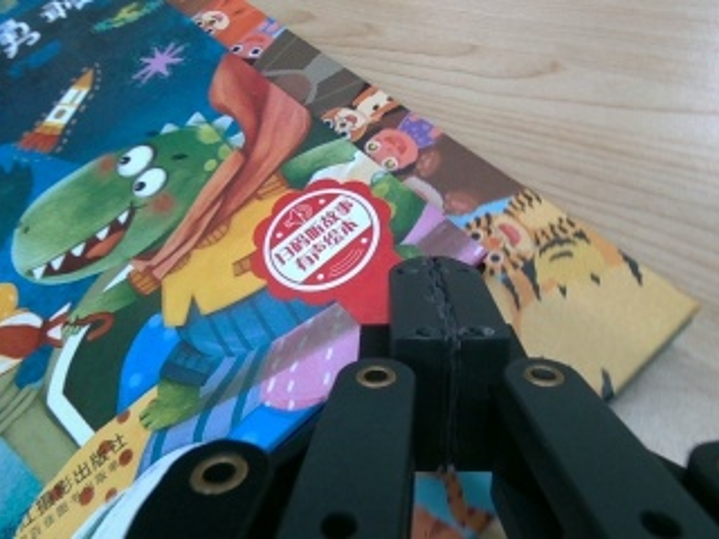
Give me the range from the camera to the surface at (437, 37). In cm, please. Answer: 19.9 cm
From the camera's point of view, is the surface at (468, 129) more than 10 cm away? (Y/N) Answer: Y
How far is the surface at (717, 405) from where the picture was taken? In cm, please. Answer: 10.7 cm
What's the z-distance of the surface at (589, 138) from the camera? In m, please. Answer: 0.154 m
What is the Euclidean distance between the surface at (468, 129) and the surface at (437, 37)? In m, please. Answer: 0.056 m
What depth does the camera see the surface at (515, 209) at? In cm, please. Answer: 12.4 cm
